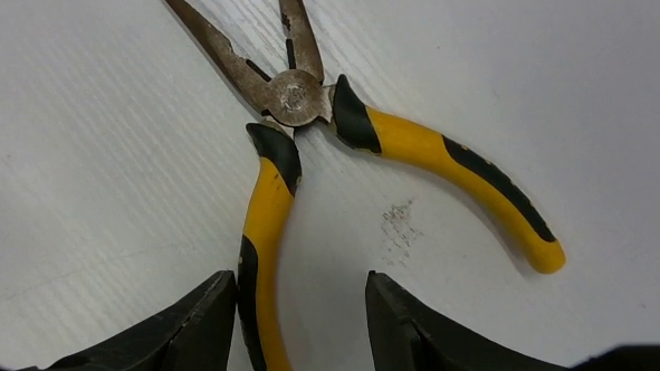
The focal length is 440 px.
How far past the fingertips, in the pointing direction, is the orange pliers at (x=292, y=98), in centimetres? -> Approx. 4.1 cm.
